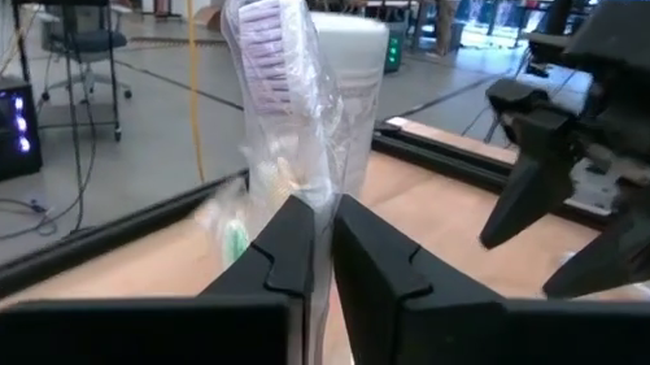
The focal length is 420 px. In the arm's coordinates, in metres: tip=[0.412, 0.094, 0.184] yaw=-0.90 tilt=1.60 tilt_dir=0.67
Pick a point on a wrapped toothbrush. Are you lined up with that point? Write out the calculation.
Wrapped toothbrush: pixel (276, 27)
Going straight down, the gripper lands at: (319, 208)
Gap right in the image ≈ -0.015 m
Gap up in the image ≈ 0.018 m
Image right, in the arm's axes = (cos(yaw), sin(yaw)) = (cos(-0.90), sin(-0.90)) = (0.622, -0.783)
Image up, in the arm's axes = (-sin(yaw), cos(yaw)) = (0.783, 0.622)
Move = gap right × image right + gap up × image up = -0.015 × (0.622, -0.783) + 0.018 × (0.783, 0.622) = (0.005, 0.023) m
Target = tip + move = (0.412, 0.094) + (0.005, 0.023) = (0.417, 0.117) m
Length of the move = √(0.005² + 0.023²) = 0.024 m
Lined up (within 0.02 m)? 0.024 ≥ 0.02, so no
